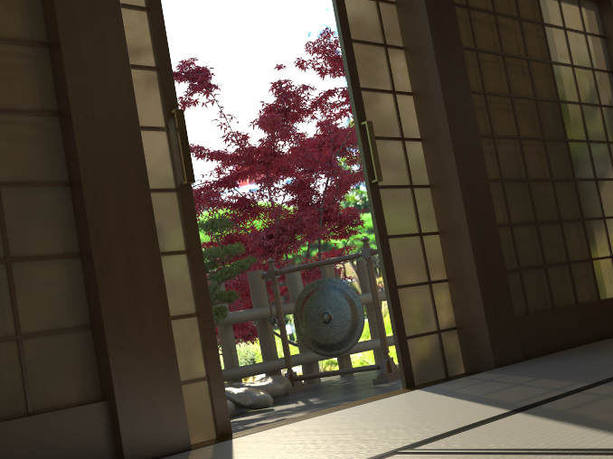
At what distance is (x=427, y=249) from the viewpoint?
4105 millimetres

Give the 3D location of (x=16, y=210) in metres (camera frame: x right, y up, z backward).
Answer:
(-0.95, 0.06, -2.62)

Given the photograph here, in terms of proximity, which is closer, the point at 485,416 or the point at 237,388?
the point at 485,416

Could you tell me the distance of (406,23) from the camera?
14.0ft

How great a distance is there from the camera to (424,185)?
418 cm

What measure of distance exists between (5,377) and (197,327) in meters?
0.82

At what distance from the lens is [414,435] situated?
2.18 metres

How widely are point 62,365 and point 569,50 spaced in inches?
156

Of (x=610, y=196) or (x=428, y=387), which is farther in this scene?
(x=610, y=196)

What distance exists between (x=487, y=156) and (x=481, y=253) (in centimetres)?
65

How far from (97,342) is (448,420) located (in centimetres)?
118

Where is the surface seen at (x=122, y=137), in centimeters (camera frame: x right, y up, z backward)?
(-65, 32, -283)

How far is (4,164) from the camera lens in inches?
103

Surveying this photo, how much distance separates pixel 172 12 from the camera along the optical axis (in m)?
10.7

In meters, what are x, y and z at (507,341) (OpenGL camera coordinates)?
(1.02, -0.57, -4.05)

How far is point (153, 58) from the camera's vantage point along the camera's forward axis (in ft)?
10.6

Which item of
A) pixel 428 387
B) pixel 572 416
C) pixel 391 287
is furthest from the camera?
pixel 391 287

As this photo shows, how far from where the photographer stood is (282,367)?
6.48 meters

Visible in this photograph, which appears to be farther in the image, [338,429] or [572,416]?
[338,429]

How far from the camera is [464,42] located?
14.8ft

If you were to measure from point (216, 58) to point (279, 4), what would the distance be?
1.25 m

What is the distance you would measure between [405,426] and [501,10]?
3.19 meters

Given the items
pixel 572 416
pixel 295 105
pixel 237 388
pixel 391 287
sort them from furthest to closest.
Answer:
pixel 295 105
pixel 237 388
pixel 391 287
pixel 572 416
